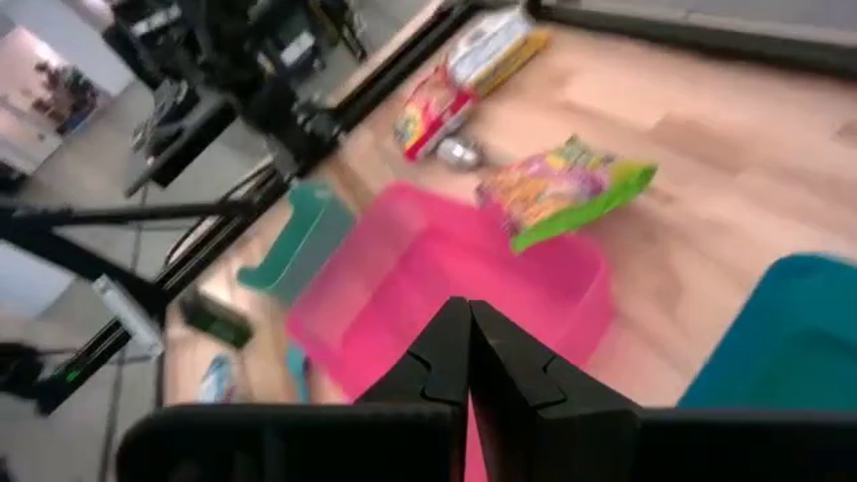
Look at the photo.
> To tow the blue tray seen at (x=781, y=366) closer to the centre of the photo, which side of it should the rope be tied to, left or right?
left
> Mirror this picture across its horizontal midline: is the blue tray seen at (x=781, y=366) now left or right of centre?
right
